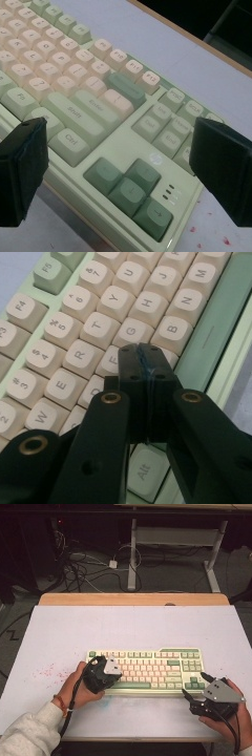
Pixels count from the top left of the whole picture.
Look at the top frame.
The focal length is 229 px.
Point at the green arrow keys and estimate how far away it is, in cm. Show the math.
Position in the image: (131, 189)
Edge pixels: (102, 158), (171, 220)
Size in the image = √((171 − 102)² + (220 − 158)²) = 93 px
Actual size ≈ 5.4 cm
Depth = focal length × actual size / size in the image = 229 × 5.4 / 93 = 13.3 cm
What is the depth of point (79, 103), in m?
0.169
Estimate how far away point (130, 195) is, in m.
0.132
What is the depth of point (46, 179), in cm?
14.3
